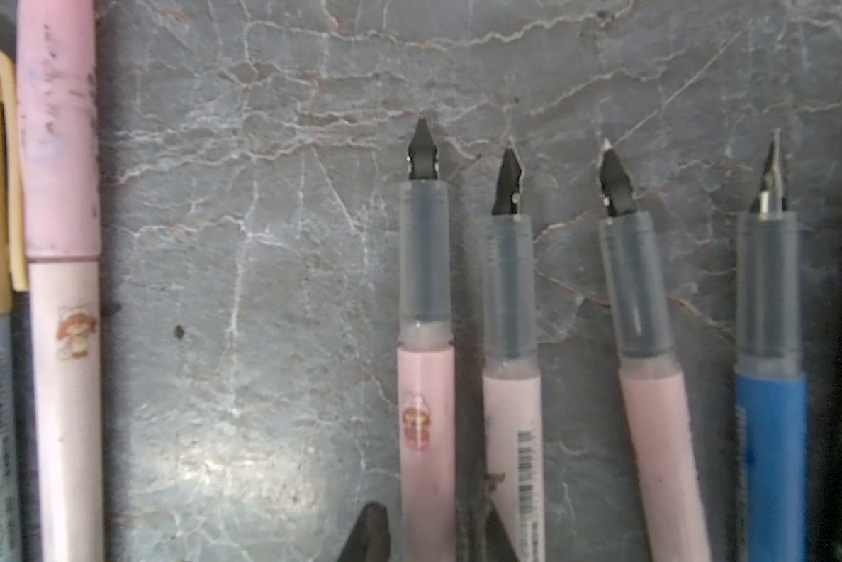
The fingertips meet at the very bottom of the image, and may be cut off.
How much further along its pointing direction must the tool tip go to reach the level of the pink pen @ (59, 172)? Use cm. The approach-axis offset between the TCP and the pink pen @ (59, 172) is 3.1 cm.
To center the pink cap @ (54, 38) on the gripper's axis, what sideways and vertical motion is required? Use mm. The alignment correction needed for the pink cap @ (54, 38) in the gripper frame is 74 mm to the left and 82 mm up.
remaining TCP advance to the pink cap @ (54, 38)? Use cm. Moving straight along its axis, the tool tip reaches the level of the pink cap @ (54, 38) after 4.1 cm.
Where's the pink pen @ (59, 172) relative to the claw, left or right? Relative to the gripper, the pink pen @ (59, 172) is on the left.
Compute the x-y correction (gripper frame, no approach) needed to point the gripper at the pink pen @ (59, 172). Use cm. To line the gripper up with the pink pen @ (59, 172) in its own frame, it should move 7.3 cm to the left and 6.0 cm up.
